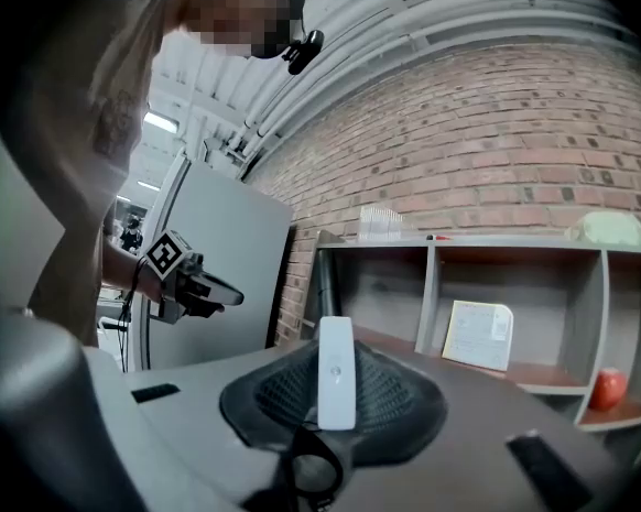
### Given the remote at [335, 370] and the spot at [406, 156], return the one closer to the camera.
The remote at [335, 370]

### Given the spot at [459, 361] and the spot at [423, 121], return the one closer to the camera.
The spot at [459, 361]

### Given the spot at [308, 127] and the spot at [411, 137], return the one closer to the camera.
The spot at [411, 137]

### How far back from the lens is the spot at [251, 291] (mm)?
686 mm

